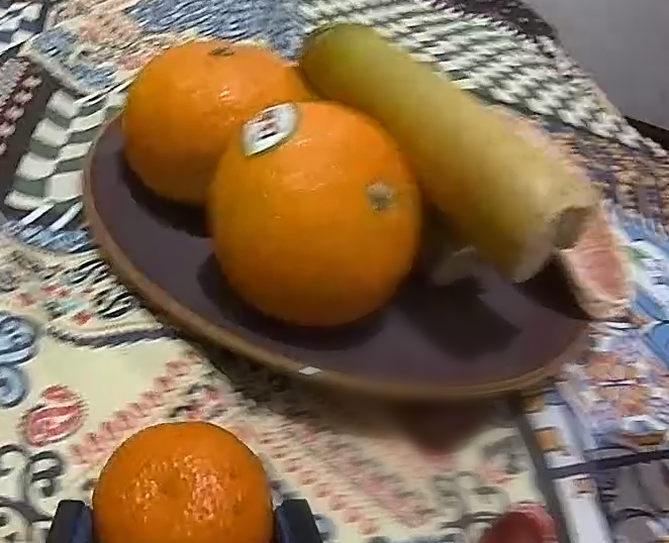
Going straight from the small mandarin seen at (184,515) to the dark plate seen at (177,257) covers 9.7 centimetres.
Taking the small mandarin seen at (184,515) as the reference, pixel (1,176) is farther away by 8.7 centimetres.
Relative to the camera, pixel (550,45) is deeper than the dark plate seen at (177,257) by 41.3 centimetres.
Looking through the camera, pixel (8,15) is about 32.8 centimetres away.
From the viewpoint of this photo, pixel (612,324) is 24.1 centimetres away.
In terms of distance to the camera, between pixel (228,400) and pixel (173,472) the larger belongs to pixel (228,400).
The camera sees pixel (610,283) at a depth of 20.5 centimetres.
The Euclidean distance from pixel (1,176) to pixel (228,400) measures 11.4 centimetres.
